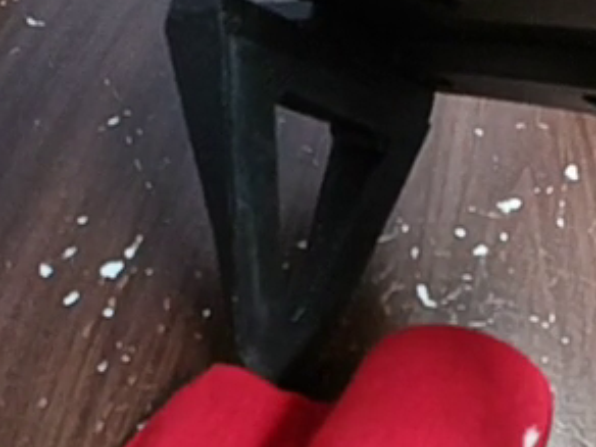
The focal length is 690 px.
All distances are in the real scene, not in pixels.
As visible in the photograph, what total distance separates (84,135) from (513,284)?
4.77 inches

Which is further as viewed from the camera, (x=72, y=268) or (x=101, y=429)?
(x=72, y=268)

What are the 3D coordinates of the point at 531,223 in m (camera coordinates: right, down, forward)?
(0.067, -0.001, 0.190)

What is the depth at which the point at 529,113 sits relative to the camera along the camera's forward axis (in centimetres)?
22.4

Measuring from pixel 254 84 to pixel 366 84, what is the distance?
30 mm

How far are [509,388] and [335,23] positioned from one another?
77mm

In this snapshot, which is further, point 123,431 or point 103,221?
point 103,221

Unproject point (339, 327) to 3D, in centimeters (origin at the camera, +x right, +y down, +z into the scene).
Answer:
(1.0, 2.4, 15.6)

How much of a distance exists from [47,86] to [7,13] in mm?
43

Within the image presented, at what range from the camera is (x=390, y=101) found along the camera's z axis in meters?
0.147

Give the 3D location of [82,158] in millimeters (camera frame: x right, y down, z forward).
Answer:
(-56, -18, 174)

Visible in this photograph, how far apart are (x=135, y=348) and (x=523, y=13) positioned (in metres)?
0.102

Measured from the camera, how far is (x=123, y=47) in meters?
0.205

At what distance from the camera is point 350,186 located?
0.149m

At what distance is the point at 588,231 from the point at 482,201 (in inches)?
1.40

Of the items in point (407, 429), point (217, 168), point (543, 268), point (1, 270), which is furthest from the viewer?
point (543, 268)

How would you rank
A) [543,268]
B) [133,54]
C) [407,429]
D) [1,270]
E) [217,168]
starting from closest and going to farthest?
[407,429], [217,168], [1,270], [543,268], [133,54]

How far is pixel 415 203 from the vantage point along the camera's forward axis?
0.186 m

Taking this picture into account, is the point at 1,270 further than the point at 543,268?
No

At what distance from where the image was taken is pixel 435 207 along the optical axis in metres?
0.186

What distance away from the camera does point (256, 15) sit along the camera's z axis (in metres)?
0.120

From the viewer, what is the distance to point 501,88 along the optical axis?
0.441 feet

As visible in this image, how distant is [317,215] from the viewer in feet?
0.490
